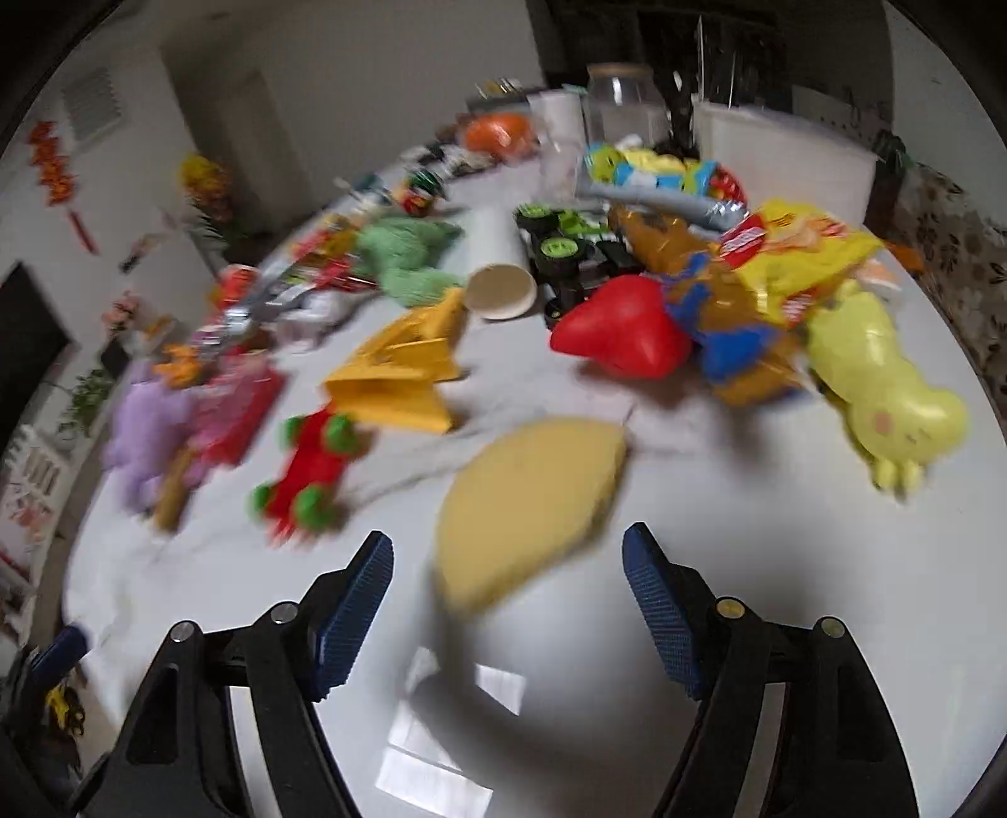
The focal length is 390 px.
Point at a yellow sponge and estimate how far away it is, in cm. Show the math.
Location: (533, 493)
Edge pixels: (436, 563), (624, 433)
Size in the image = √((624 − 436)² + (563 − 433)²) = 229 px
Real size ≈ 8.2 cm
Distance from the camera = focal length × real size / size in the image = 390 × 8.2 / 229 = 14.0 cm
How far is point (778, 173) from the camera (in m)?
0.194
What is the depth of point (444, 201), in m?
0.344
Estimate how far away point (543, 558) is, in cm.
12.3
